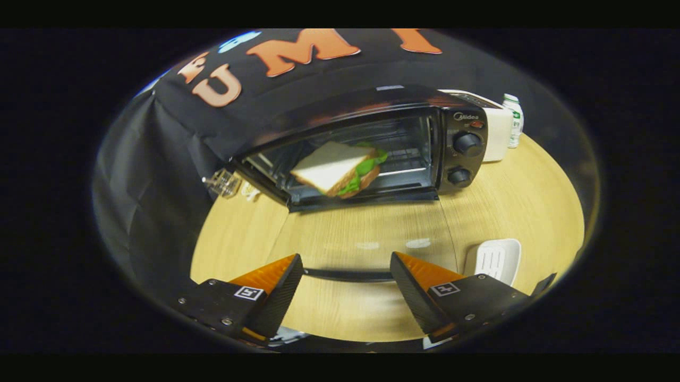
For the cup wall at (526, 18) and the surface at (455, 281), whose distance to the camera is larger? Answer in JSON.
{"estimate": null}

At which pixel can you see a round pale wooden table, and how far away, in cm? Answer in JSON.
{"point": [371, 228], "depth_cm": 29.6}

